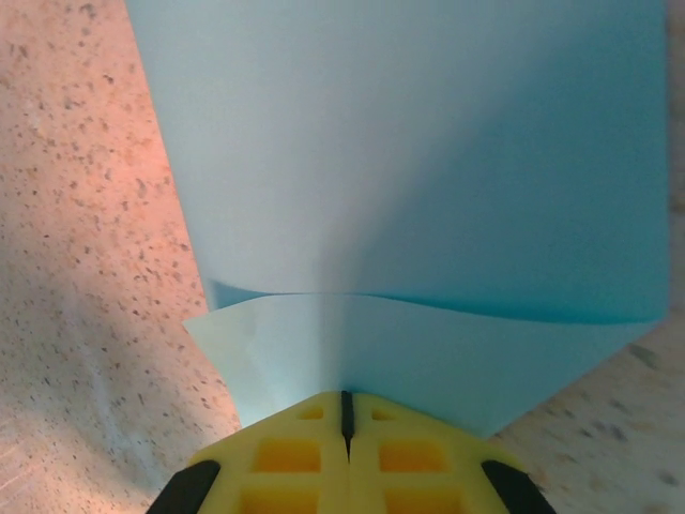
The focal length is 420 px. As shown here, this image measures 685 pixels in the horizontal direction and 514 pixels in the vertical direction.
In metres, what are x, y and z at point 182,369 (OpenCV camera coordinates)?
(-0.048, 0.033, 0.125)

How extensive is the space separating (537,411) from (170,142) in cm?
9.6

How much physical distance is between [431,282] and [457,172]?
0.020 metres

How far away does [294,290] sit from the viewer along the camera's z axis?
9.3 centimetres

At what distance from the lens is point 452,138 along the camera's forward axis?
6.6 centimetres

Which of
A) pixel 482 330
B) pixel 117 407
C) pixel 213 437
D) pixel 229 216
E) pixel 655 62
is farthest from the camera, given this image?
pixel 117 407

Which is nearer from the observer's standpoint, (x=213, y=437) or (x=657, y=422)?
(x=657, y=422)

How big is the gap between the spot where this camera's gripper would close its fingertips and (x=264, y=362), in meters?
0.025

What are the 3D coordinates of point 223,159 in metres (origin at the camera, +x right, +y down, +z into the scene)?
(-0.027, -0.022, 0.092)

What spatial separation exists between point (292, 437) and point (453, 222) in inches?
1.78

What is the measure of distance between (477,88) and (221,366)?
92mm

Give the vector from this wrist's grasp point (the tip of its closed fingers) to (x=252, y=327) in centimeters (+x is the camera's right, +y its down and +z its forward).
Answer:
(-2.4, -1.9, 0.9)

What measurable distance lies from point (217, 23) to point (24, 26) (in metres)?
0.074

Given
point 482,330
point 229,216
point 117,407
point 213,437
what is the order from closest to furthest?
point 482,330
point 229,216
point 213,437
point 117,407

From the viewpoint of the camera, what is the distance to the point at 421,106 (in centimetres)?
6.7

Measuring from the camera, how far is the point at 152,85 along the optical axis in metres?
0.096

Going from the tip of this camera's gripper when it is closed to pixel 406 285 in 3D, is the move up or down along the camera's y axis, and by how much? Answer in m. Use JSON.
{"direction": "up", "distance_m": 0.030}

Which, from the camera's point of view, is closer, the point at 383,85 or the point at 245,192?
the point at 383,85

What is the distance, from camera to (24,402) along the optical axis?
20.8 centimetres

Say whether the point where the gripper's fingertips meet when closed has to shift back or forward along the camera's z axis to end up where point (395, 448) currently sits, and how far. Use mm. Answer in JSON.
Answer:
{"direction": "back", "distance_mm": 24}

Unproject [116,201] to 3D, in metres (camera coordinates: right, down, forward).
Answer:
(-0.064, -0.017, 0.117)

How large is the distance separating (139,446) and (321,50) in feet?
0.502

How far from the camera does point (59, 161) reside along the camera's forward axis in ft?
0.414

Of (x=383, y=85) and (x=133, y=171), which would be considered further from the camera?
(x=133, y=171)

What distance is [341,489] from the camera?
56mm

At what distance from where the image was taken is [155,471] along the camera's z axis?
0.510 feet

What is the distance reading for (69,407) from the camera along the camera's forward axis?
0.181m
